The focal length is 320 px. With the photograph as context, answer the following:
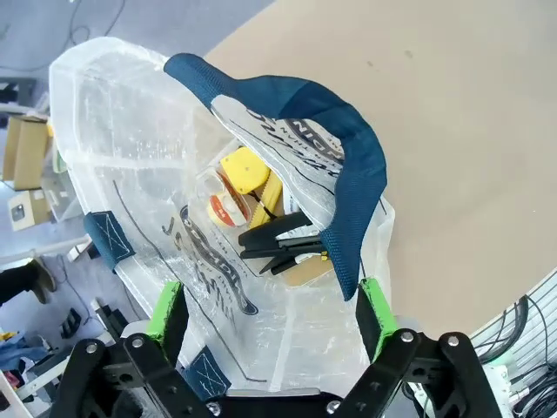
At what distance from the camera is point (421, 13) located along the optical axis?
0.36m

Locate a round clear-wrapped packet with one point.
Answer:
(223, 205)

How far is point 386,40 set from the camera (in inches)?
15.13

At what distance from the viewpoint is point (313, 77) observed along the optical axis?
413 mm

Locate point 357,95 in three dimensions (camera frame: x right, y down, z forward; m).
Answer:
(0.119, -0.167, 0.406)

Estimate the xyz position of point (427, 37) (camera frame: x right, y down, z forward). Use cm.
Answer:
(22.7, -25.9, 37.0)

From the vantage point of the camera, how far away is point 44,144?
4.900 feet

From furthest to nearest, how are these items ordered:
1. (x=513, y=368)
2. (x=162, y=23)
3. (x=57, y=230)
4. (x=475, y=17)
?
(x=57, y=230)
(x=162, y=23)
(x=513, y=368)
(x=475, y=17)

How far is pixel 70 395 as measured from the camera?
6.5 centimetres

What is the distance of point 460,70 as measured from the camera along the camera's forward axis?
1.206ft

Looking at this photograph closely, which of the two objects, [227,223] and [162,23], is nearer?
[227,223]

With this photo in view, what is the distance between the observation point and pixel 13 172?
4.615ft

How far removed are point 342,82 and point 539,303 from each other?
0.59 metres

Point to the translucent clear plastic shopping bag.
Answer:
(174, 174)

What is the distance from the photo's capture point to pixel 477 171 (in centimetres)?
38.3

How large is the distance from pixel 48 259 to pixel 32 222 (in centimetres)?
33.0

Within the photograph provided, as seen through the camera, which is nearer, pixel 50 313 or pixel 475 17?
pixel 475 17

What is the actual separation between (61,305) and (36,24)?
1.86 metres

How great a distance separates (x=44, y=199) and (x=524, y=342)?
2.36 metres
